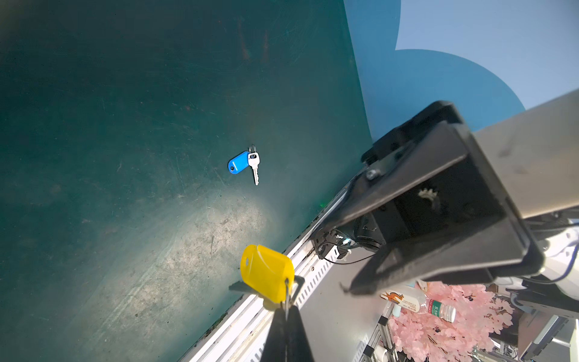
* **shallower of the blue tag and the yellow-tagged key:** The yellow-tagged key.
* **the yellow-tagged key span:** 0.04 m.
